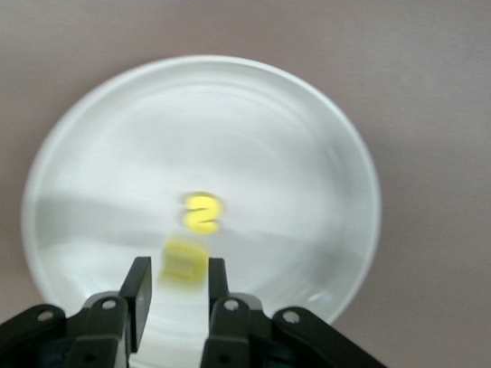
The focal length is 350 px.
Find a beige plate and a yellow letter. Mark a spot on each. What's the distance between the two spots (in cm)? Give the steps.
Beige plate: pixel (93, 115), depth ≈ 18.1 cm
Yellow letter: pixel (183, 259), depth ≈ 19.1 cm
Difference across the image ≈ 9.0 cm
Depth difference = 19.1 - 18.1 = 1.0 cm
Straight-line distance = sqrt(difference across the image^2 + depth difference^2) = sqrt(9.0^2 + 1.0^2) = 9.1 cm
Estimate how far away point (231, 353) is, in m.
0.09
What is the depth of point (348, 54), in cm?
20.3
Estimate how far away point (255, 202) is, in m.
0.21
